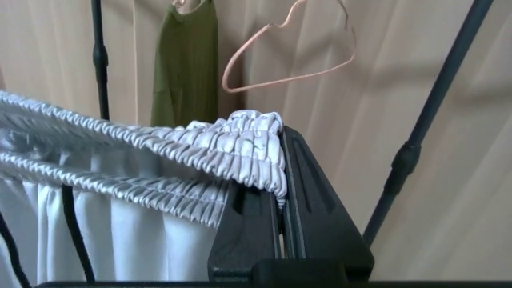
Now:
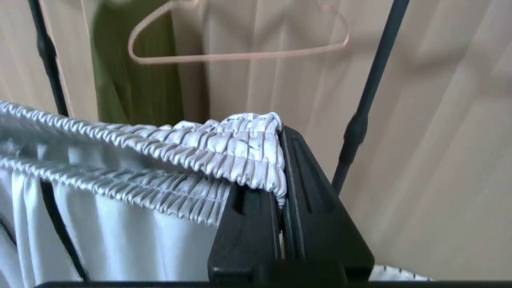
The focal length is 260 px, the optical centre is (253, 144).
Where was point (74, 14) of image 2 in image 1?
[127, 25]
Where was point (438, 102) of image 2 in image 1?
[490, 138]
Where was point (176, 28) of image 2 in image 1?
[221, 44]
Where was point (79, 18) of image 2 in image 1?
[131, 29]
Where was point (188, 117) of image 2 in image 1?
hidden
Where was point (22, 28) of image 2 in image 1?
[79, 36]
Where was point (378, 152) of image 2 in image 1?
[416, 185]
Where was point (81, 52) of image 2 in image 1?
[127, 61]
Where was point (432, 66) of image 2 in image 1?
[485, 98]
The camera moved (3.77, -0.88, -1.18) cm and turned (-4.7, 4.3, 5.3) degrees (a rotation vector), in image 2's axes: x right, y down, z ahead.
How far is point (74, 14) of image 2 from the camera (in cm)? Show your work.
Same point in image 1: (127, 25)
Lens distortion: small
With the camera's turn undone = (127, 25) rotated by (4.7, -4.3, -5.3) degrees = (83, 7)
Shift in x = 83 - 74 = 9 px, too small to triangulate
Estimated depth ≈ 70.9 cm
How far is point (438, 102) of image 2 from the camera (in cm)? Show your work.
Same point in image 1: (490, 138)
Lens distortion: too large to triangulate
Estimated depth ≈ 64.9 cm
